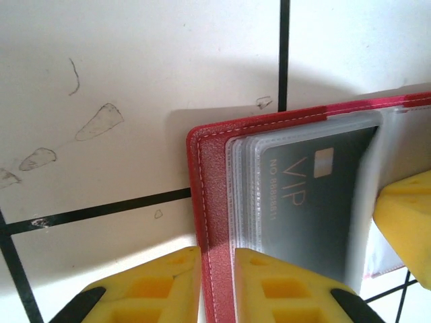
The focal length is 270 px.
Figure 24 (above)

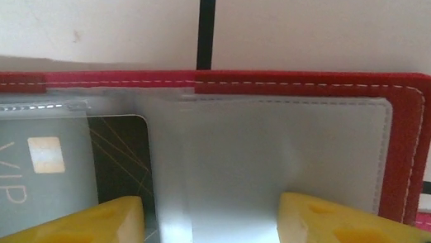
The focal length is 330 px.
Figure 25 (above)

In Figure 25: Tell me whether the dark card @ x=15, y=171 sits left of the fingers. Yes
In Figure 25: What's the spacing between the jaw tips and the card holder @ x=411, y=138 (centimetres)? 5.6cm
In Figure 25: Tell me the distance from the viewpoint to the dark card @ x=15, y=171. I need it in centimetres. 9.4cm
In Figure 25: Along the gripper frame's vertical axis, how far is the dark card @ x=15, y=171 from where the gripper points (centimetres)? 1.0cm up
